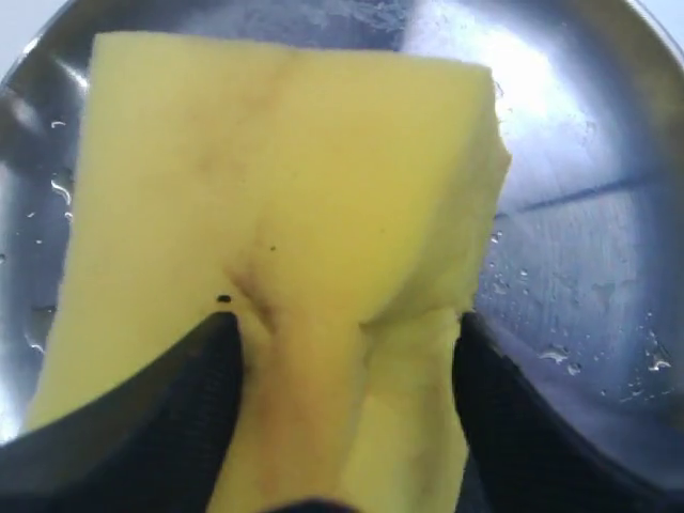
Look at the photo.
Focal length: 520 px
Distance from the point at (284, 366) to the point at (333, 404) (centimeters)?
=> 1.3 cm.
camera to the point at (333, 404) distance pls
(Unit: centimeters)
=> 11.0 cm.
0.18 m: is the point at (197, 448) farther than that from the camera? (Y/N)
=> N.
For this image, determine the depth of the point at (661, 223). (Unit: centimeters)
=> 15.7 cm.
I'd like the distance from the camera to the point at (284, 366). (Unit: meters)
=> 0.113 m.
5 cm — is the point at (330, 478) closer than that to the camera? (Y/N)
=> N.
